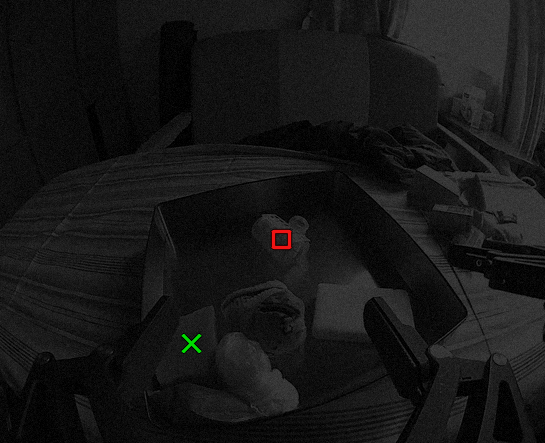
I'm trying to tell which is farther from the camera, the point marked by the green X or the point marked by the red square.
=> the point marked by the red square
